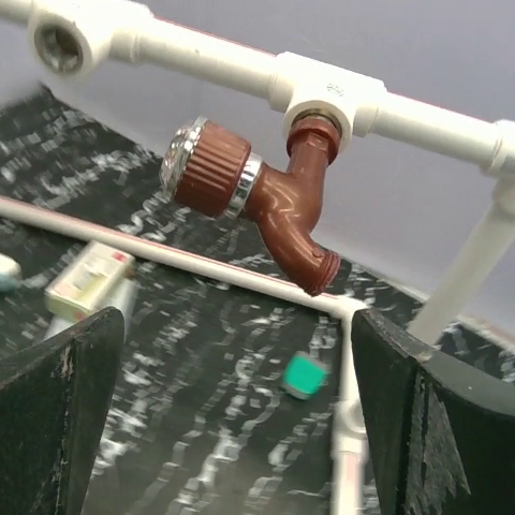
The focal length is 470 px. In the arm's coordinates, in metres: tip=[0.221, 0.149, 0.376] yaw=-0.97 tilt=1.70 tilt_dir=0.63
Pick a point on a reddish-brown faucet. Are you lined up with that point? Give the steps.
Reddish-brown faucet: pixel (220, 179)
Spot straight below the gripper: below the picture
Offset right in the picture: about -0.010 m
Offset up in the picture: about 0.059 m
Picture right, in the arm's axes = (cos(yaw), sin(yaw)) = (cos(-0.97), sin(-0.97)) = (0.565, -0.825)
Picture up, in the arm's axes = (-sin(yaw), cos(yaw)) = (0.825, 0.565)
Move = offset right * picture right + offset up * picture up = -0.010 * (0.565, -0.825) + 0.059 * (0.825, 0.565) = (0.043, 0.042) m
Goal = tip + move = (0.221, 0.149) + (0.043, 0.042) = (0.264, 0.191) m
Length of the move = sqrt(0.043^2 + 0.042^2) = 0.060 m
Lined up (within 0.02 m)? 0.060 >= 0.02, so no
